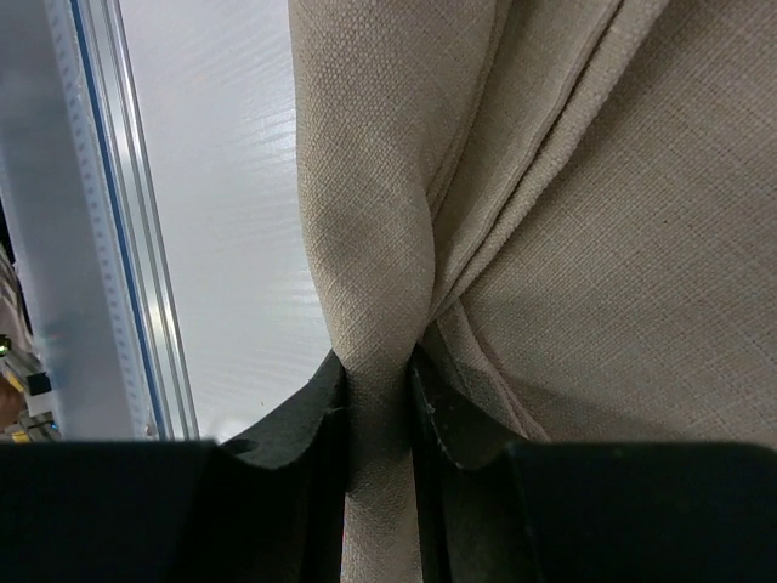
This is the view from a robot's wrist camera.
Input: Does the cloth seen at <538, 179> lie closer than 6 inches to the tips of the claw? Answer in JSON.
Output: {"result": true}
